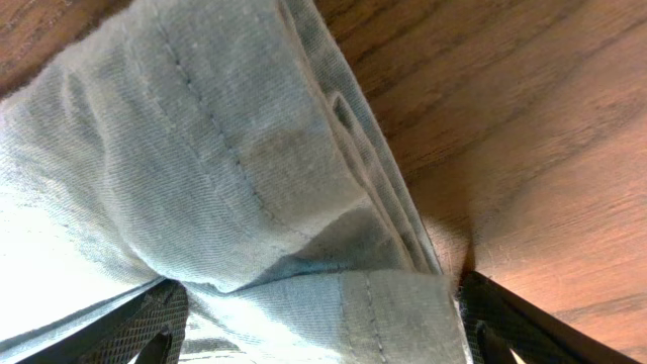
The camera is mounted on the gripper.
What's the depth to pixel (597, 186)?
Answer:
7.9 centimetres
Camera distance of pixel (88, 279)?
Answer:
9.4 centimetres
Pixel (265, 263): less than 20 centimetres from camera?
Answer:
yes
